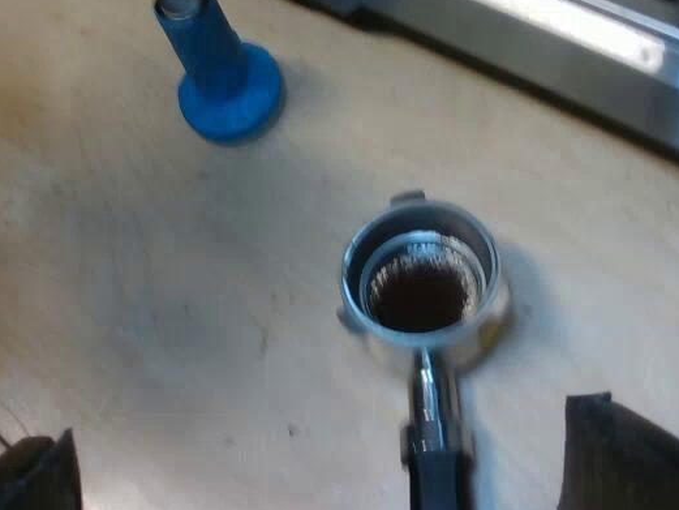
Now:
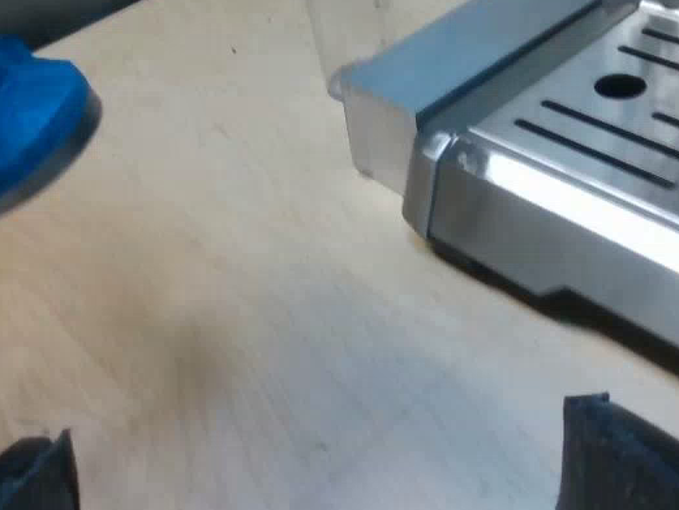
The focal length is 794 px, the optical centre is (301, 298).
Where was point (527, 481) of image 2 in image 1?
[352, 167]
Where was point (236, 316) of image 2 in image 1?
[113, 78]
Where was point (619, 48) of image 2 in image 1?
out of view
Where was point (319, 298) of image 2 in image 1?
hidden
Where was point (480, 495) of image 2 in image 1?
[320, 184]
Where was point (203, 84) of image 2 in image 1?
out of view
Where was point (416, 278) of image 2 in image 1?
[254, 14]
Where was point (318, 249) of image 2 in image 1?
hidden
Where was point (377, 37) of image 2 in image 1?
out of view
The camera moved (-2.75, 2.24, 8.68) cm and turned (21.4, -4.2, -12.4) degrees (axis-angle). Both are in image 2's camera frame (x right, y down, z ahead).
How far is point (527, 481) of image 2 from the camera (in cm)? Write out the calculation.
In image 1: (352, 167)
Lens distortion: small
Corrected for the turn = (352, 167) rotated by (-21.4, 4.2, 12.4) degrees = (407, 486)
Disparity in x = 407 - 527 = -120 px
Pixels from centre = 407 - 301 = 106 px
Depth = (focal length * move right - pixels from centre * move ahead) / disparity = (794 * (-2.75) - 106 * 8.68) / (-120) = (-2183.5 - 920.08) / (-120) = -3103.58 / (-120) = 25.9 cm
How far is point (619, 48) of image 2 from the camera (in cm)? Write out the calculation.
In image 1: out of view, so can't triangulate
Depth by eye: about 32.9 cm
